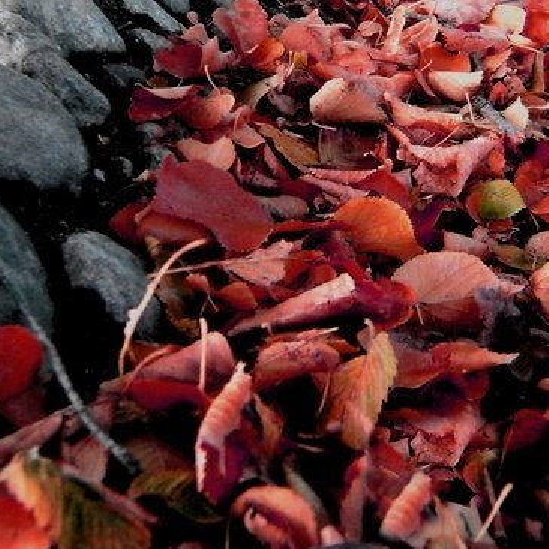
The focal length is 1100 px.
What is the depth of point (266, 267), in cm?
76.6
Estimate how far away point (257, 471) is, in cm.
62.6
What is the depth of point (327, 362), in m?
0.699
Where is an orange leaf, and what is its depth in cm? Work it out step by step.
Position in the image: (378, 227)
Edges: (341, 207), (423, 251)
Apparent size = sqrt((423 - 341)**2 + (251 - 207)**2) = 93 px
True size ~ 7.2 cm
Depth = focal length * true size / apparent size = 1100 * 7.2 / 93 = 85.2 cm
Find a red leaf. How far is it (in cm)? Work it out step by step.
Position in the image: (213, 204)
Edges: (158, 173), (267, 236)
Apparent size = sqrt((267 - 158)**2 + (236 - 173)**2) = 126 px
True size ~ 9.2 cm
Depth = focal length * true size / apparent size = 1100 * 9.2 / 126 = 80.3 cm
